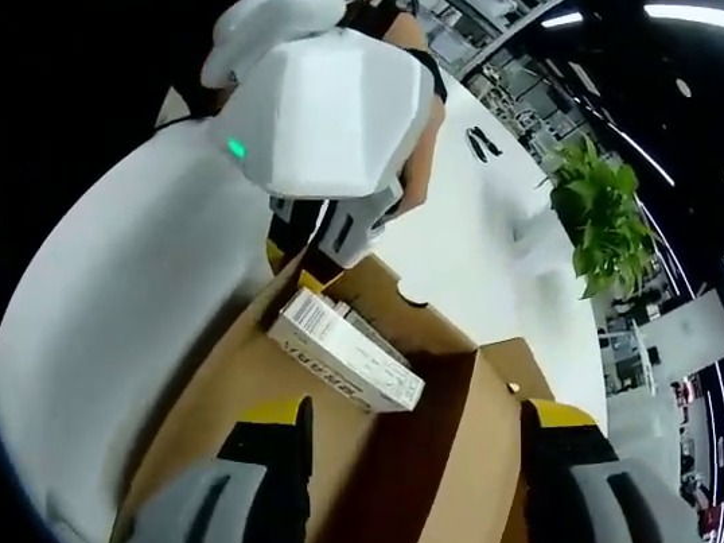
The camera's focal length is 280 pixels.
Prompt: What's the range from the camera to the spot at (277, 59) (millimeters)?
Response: About 67 mm from the camera.

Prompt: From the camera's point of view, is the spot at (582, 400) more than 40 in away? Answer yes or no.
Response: no

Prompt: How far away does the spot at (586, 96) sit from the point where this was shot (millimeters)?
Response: It's 3262 mm away.

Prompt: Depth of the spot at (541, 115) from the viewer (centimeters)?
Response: Roughly 403.3 cm from the viewpoint.

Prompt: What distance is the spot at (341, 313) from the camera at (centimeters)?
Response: Roughly 24.1 cm from the viewpoint.

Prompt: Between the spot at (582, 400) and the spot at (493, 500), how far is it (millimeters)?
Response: Best guess: 526 mm.

